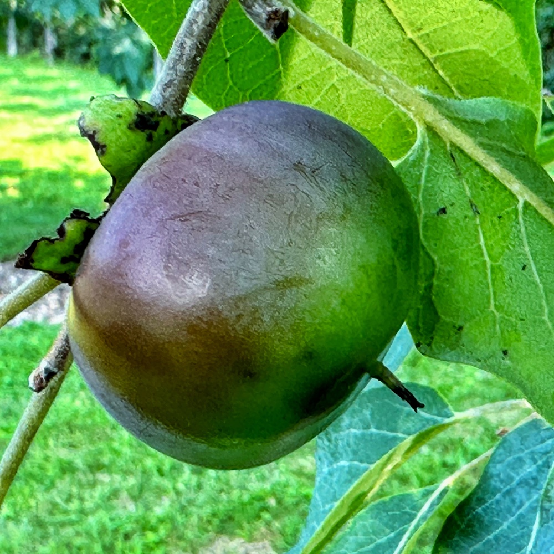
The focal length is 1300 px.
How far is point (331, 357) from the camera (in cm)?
14.0
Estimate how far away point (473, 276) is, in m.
0.162
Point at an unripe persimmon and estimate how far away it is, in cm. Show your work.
Pixel: (245, 283)
Edges: (134, 433), (359, 134)
Apparent size = sqrt((359 - 134)**2 + (433 - 134)**2) = 374 px
Actual size ~ 4.0 cm
Depth = focal length * actual size / apparent size = 1300 * 4.0 / 374 = 13.9 cm
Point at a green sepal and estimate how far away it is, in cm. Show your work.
Pixel: (127, 135)
Edges: (93, 147), (191, 115)
Apparent size = sqrt((191 - 93)**2 + (147 - 115)**2) = 103 px
Actual size ~ 1.2 cm
Depth = focal length * actual size / apparent size = 1300 * 1.2 / 103 = 15.1 cm
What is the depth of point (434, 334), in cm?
16.1
